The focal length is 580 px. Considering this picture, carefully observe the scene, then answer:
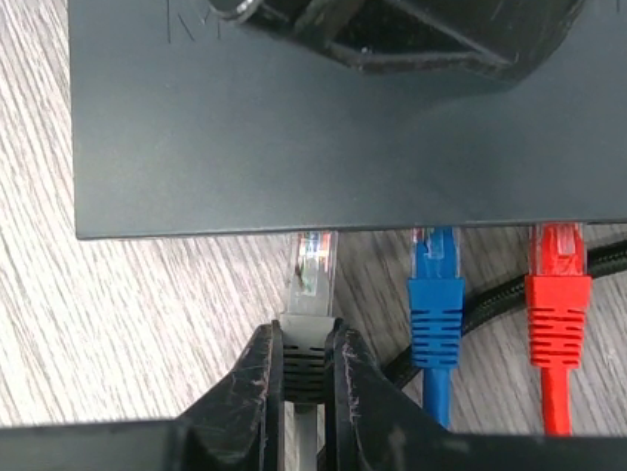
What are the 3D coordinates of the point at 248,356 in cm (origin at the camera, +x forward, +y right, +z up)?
(11.5, -1.3, -2.4)

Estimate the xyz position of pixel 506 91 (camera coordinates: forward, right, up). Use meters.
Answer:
(0.129, 0.042, 0.032)

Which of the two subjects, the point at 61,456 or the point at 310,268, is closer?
the point at 61,456

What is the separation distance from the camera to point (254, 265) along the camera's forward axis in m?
0.158

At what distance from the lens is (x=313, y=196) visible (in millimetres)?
132

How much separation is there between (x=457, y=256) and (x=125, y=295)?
0.300 ft

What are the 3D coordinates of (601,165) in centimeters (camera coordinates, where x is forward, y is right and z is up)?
(12.4, 6.2, 1.5)

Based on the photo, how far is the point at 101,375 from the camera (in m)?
0.163

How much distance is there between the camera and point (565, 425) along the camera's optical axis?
133 mm

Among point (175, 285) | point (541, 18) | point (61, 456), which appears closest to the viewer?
point (61, 456)

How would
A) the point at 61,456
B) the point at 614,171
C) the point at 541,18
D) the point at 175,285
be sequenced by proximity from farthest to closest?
the point at 175,285 → the point at 614,171 → the point at 541,18 → the point at 61,456

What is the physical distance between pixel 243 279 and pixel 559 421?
3.44 inches

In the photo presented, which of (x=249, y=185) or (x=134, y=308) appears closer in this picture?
(x=249, y=185)

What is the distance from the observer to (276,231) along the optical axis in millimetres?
134

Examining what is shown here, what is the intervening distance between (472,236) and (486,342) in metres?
0.028

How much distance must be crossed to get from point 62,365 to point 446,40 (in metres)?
0.136

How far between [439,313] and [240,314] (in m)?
0.055

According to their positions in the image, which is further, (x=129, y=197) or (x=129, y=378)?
(x=129, y=378)

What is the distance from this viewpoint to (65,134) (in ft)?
0.545

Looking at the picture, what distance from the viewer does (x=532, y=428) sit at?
14.8cm

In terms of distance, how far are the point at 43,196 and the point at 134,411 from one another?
0.066 meters

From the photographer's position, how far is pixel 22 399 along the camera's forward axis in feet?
0.544

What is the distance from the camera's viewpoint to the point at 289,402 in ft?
0.433
